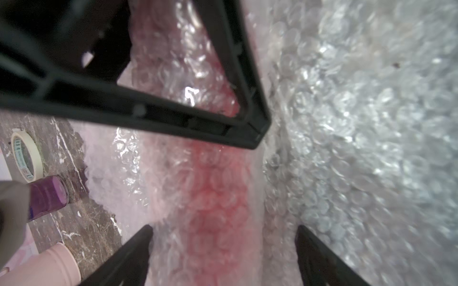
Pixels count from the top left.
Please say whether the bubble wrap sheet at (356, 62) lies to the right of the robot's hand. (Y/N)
Y
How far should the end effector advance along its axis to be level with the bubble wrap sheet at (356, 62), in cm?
I'd say 3 cm.
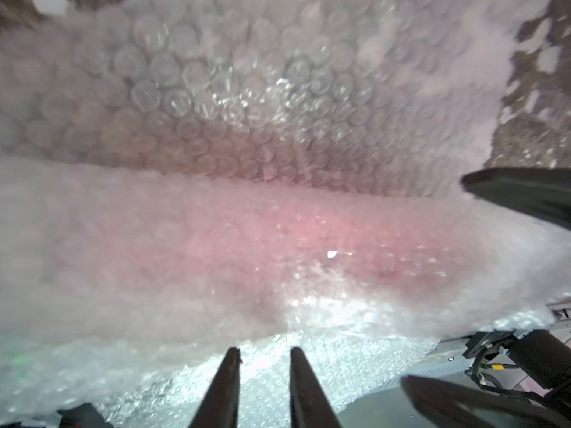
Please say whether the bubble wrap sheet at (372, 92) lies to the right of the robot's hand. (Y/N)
Y
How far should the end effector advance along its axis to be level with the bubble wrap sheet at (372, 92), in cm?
I'd say 8 cm.
